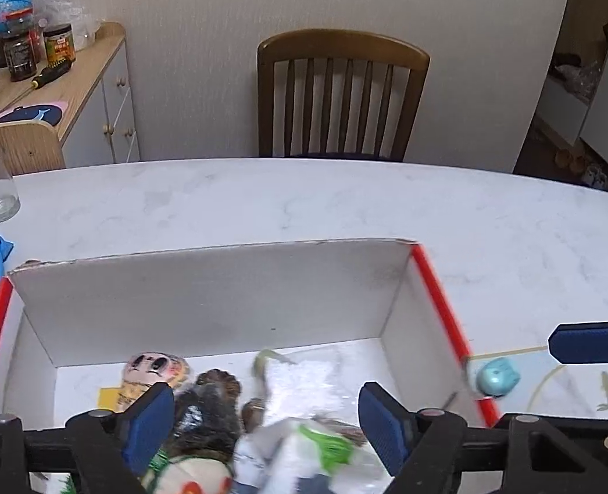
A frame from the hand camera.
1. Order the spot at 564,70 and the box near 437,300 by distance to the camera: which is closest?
The closer one is the box near 437,300.
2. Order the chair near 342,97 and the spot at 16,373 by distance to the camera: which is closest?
The closer one is the spot at 16,373.
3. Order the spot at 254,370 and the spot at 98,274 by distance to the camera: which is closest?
The closer one is the spot at 98,274.
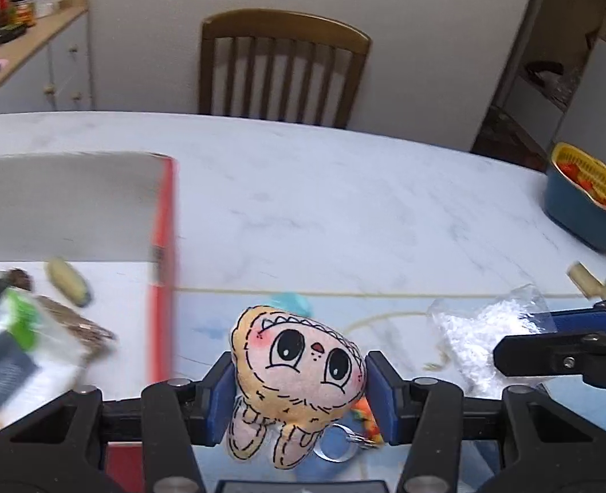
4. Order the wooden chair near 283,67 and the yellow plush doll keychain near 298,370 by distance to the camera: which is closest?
The closer one is the yellow plush doll keychain.
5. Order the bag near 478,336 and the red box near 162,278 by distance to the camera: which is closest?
The closer one is the bag.
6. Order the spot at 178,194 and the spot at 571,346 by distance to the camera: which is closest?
The closer one is the spot at 571,346.
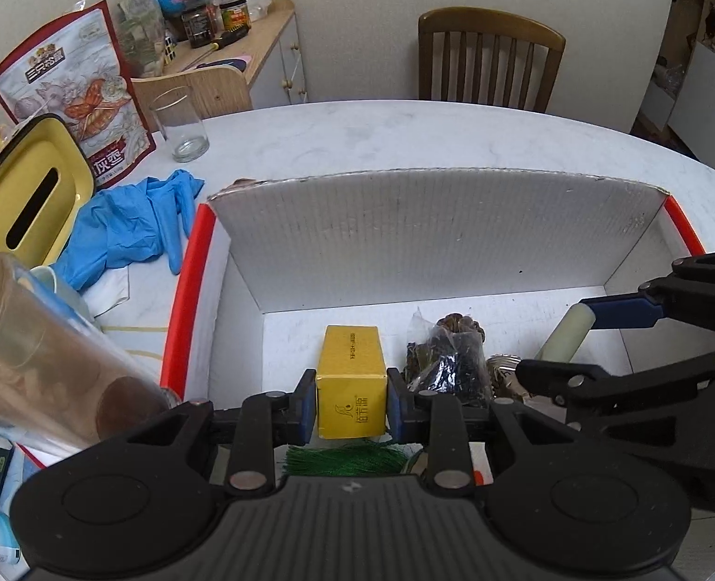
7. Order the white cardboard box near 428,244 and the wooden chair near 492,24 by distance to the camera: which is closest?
The closer one is the white cardboard box.
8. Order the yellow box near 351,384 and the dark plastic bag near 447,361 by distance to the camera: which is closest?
The closer one is the yellow box.
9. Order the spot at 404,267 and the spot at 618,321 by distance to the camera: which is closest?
The closer one is the spot at 618,321.
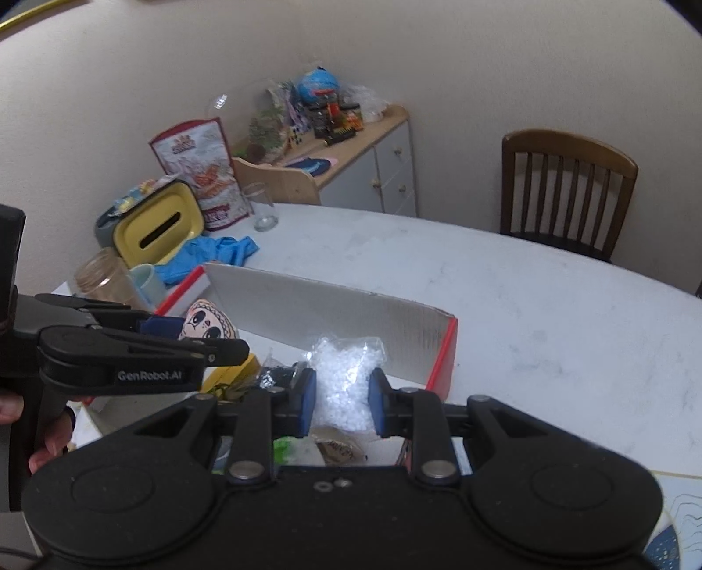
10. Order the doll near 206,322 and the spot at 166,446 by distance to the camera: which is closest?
The closer one is the spot at 166,446.
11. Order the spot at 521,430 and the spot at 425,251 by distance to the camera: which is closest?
The closer one is the spot at 521,430.
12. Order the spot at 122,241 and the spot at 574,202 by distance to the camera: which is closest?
The closer one is the spot at 122,241.
